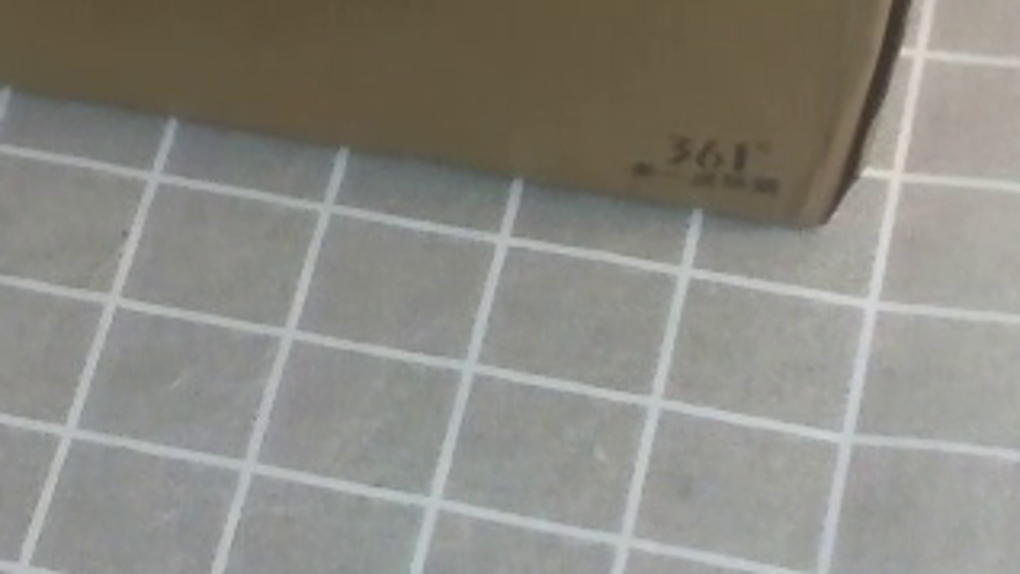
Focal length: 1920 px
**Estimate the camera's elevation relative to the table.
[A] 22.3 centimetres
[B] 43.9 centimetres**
B

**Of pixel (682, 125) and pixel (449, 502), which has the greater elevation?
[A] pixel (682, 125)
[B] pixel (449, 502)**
A

